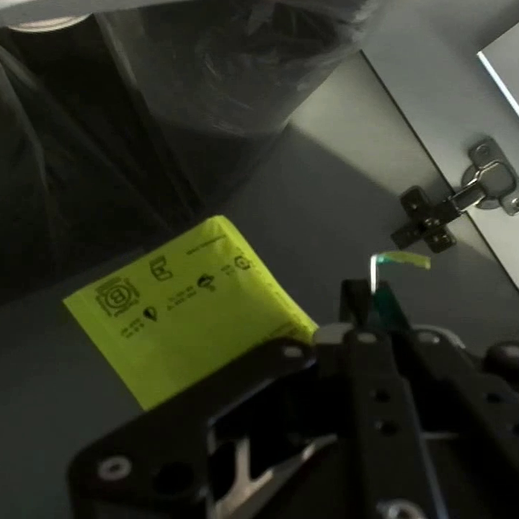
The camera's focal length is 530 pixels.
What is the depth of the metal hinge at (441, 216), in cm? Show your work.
Actual span ~ 10.5 cm
Edge pixels: (397, 246), (512, 169)
Apparent span = sqrt((512 - 397)**2 + (246 - 169)**2) = 138 px
Distance = focal length * actual span / apparent span = 530 * 10.5 / 138 = 40.3 cm
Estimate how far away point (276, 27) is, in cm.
37.9
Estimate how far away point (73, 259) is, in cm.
52.3
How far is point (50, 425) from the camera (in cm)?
51.5
